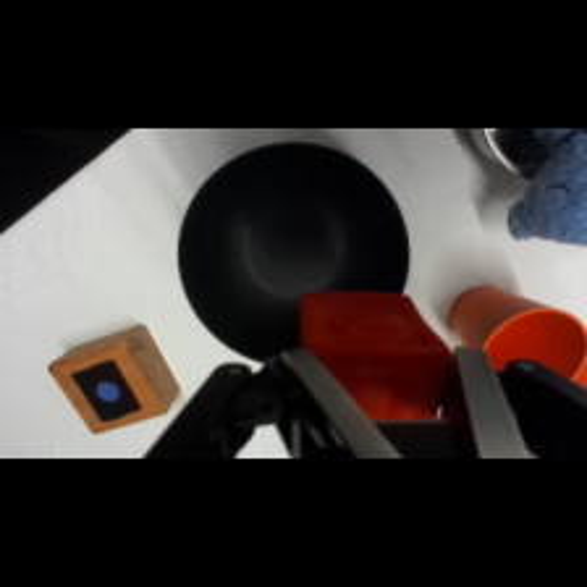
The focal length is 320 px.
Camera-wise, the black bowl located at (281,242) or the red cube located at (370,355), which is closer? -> The red cube
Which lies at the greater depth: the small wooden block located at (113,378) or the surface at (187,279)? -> The small wooden block located at (113,378)
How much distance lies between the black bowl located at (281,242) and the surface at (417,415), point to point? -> 20.6 centimetres
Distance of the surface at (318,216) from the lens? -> 28.4 centimetres
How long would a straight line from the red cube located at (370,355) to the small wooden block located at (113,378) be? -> 28.3 centimetres
